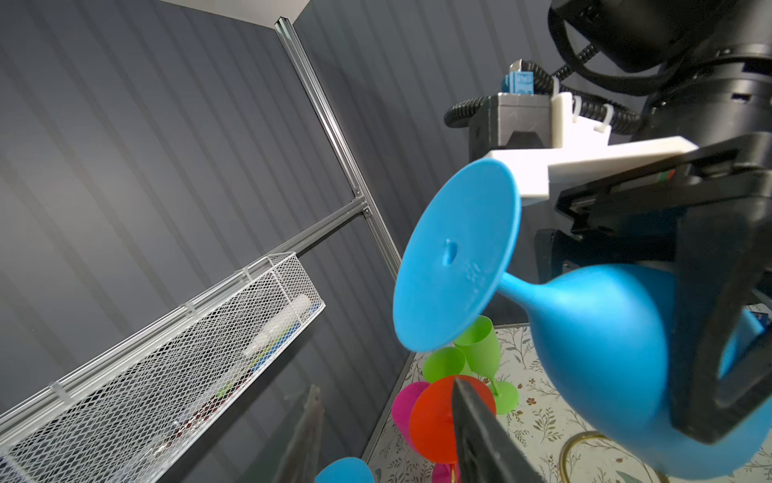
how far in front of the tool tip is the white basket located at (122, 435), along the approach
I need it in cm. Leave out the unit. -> 11.3
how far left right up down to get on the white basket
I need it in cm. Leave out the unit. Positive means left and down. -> [28.1, 21.4]
